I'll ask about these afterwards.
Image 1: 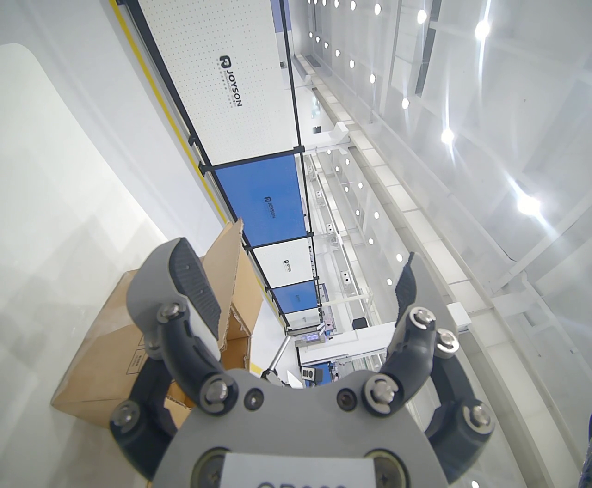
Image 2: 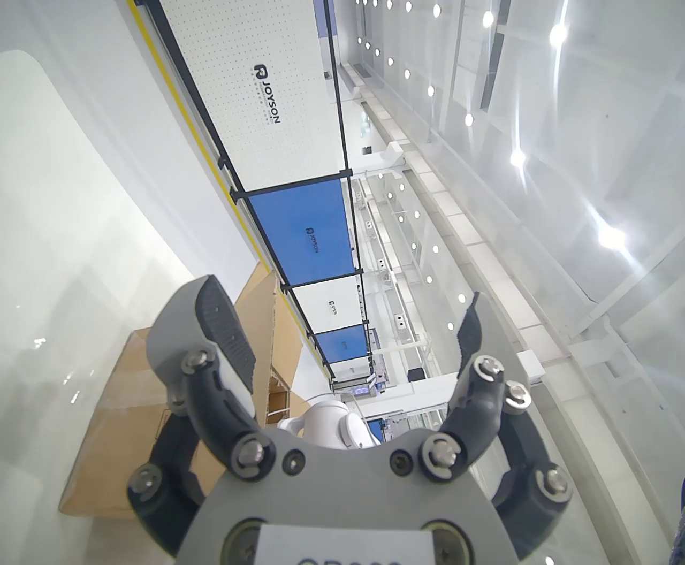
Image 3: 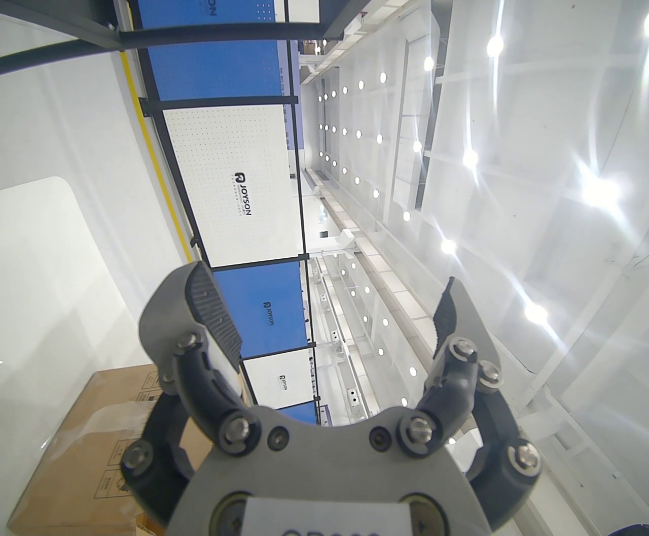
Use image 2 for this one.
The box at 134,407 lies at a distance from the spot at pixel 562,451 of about 31.7 ft.
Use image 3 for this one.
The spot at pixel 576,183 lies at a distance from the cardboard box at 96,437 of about 23.7 ft.
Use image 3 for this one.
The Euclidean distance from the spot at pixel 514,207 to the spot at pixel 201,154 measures 23.9 ft.
